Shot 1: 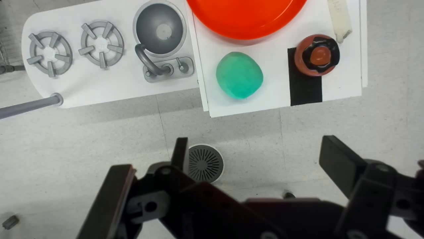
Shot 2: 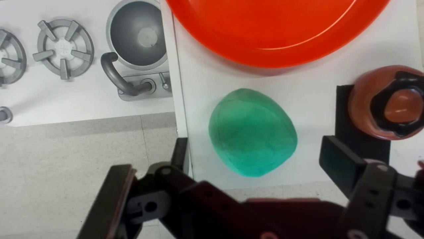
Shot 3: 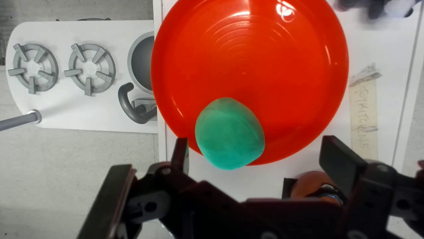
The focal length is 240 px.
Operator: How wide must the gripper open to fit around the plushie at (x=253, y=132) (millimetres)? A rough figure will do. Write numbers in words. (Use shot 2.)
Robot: Fifty-seven millimetres
